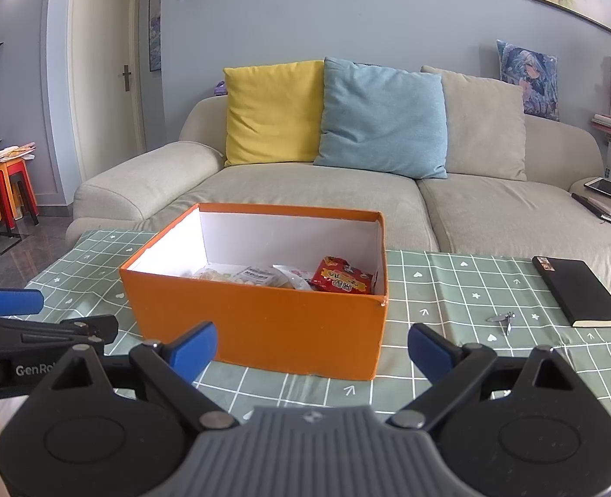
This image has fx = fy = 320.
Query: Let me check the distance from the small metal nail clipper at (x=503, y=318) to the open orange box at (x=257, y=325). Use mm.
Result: 346 mm
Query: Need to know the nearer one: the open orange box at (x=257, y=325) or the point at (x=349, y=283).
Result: the open orange box at (x=257, y=325)
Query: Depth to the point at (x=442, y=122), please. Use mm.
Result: 963 mm
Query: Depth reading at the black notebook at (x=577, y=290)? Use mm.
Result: 418 mm
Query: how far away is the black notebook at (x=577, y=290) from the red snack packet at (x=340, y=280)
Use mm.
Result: 429 mm
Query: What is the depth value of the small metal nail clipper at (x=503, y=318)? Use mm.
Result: 402 mm
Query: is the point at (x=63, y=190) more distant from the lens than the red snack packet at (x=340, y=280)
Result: yes
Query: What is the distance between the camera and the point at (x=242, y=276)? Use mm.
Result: 470 mm
